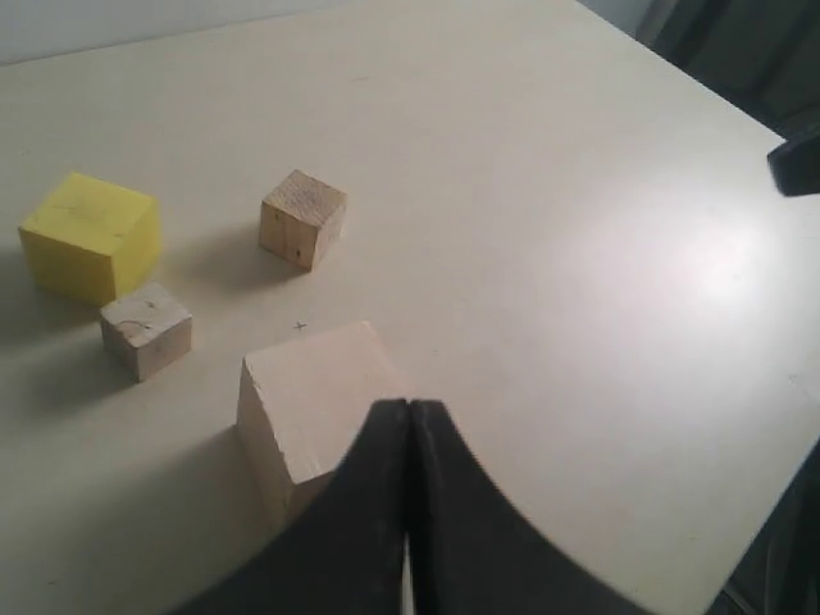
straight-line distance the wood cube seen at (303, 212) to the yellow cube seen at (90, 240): 0.14 meters
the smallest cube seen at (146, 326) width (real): 0.05 meters
